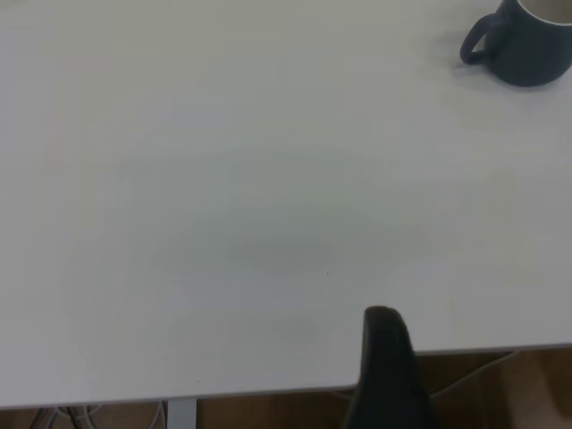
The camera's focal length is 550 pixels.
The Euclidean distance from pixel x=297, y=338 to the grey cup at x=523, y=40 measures thirty-five centimetres.
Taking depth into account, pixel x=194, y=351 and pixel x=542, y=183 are thirty-six centimetres apart.
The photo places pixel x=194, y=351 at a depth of forty-six centimetres.
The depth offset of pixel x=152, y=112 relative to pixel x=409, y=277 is eight centimetres.
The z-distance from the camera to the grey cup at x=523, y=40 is fifty-two centimetres.
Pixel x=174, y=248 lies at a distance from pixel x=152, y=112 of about sixteen centimetres.
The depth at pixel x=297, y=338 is forty-seven centimetres.
